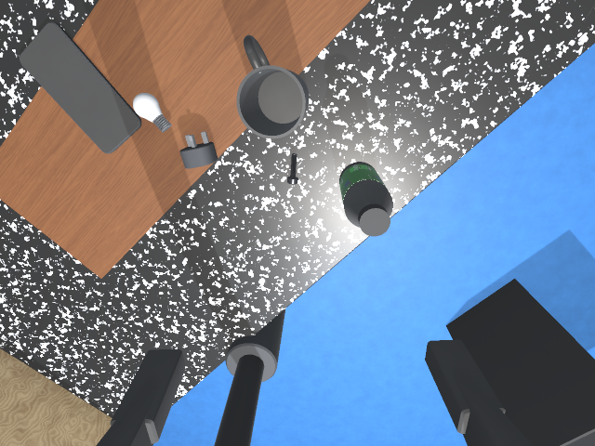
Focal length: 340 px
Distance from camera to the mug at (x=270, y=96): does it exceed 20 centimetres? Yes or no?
Yes.
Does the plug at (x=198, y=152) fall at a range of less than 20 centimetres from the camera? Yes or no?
No.
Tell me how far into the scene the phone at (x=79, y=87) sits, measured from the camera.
~44.5 centimetres.
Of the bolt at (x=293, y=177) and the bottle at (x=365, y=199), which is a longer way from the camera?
The bolt.
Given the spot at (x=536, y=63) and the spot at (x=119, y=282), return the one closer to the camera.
The spot at (x=536, y=63).
